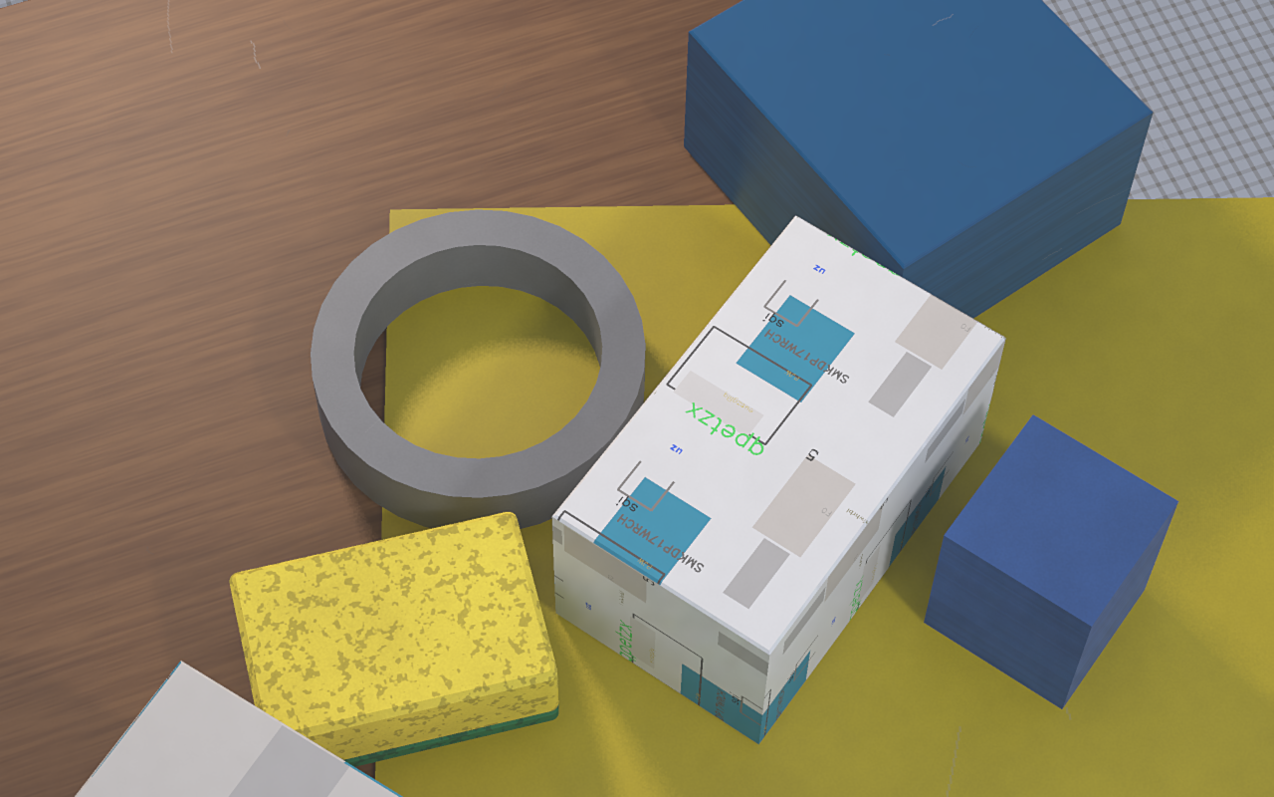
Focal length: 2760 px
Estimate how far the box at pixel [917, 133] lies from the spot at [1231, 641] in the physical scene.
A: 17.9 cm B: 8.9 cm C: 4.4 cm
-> A
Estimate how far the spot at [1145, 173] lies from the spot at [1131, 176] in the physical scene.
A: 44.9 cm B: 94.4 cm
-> B
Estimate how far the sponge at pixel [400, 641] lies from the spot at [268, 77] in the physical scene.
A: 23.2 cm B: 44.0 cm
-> A
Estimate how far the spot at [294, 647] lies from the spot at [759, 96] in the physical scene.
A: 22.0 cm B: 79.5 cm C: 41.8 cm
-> A
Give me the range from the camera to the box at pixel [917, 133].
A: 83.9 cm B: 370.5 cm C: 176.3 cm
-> A
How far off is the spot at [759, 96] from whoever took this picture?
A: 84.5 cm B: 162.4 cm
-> A
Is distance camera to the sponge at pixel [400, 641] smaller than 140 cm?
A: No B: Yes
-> B
